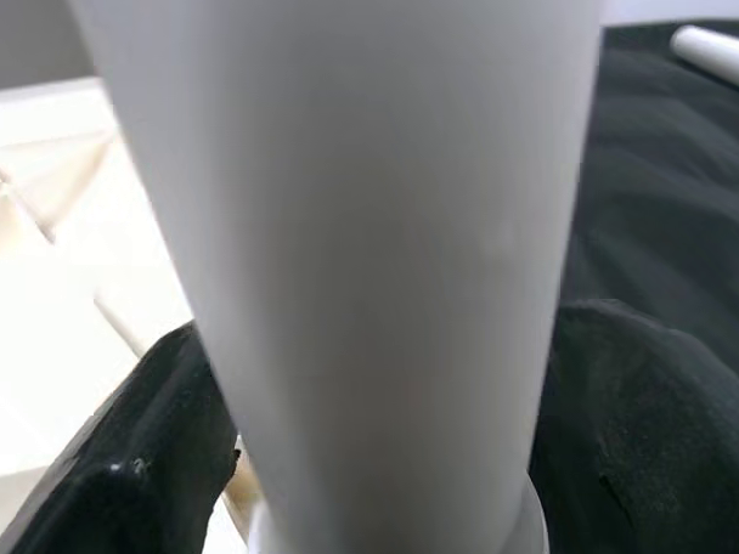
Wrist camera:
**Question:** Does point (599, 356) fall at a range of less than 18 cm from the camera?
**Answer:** Yes.

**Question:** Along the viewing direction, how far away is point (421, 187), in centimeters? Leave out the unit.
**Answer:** 5.0

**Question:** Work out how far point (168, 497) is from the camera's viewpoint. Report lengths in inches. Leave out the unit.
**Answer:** 2.4

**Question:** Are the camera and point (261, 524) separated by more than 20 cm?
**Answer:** No.

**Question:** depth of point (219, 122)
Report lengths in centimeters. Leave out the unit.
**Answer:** 4.8

